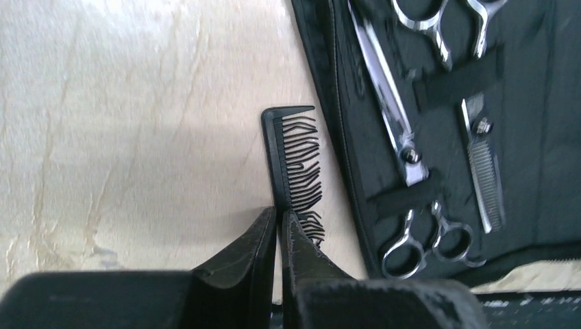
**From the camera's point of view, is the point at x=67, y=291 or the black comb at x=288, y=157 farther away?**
The black comb at x=288, y=157.

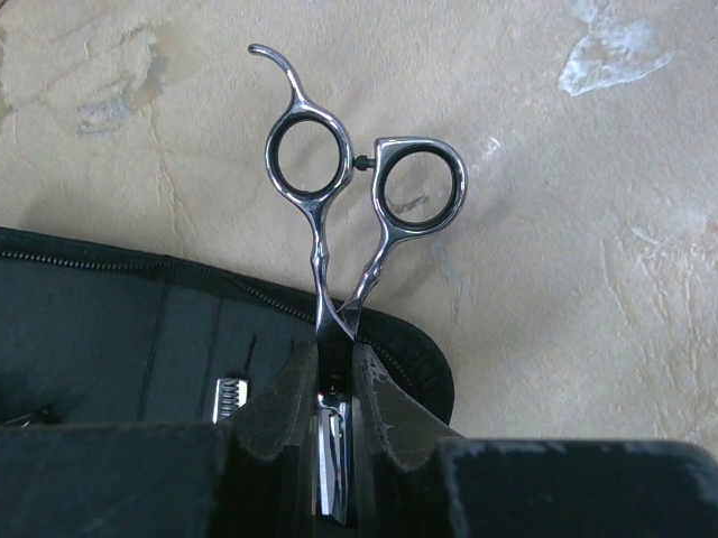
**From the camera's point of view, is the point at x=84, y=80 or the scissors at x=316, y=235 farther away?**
The point at x=84, y=80.

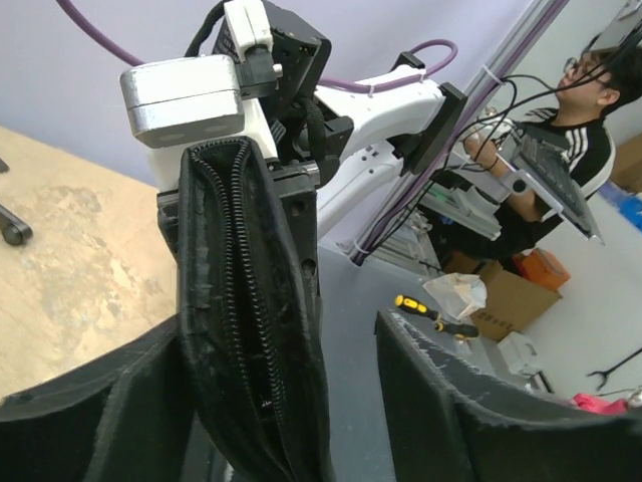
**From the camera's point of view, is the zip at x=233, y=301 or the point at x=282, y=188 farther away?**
The point at x=282, y=188.

